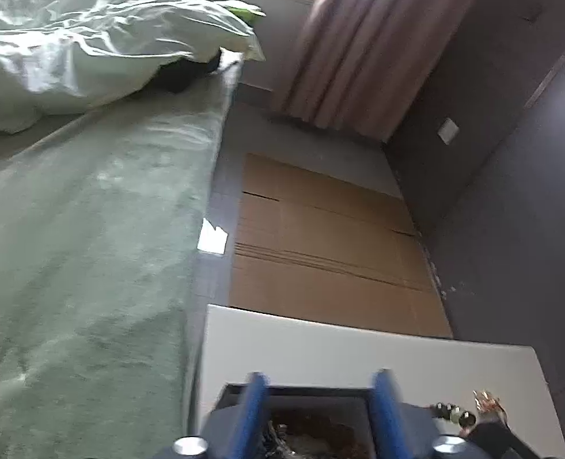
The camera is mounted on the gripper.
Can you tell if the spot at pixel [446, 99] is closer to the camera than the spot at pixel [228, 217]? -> no
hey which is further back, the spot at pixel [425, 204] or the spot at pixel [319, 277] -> spot at pixel [425, 204]
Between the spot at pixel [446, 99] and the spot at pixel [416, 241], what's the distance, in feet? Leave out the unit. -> 2.0
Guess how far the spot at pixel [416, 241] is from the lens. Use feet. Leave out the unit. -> 4.2
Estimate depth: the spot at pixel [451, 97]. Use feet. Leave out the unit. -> 4.1
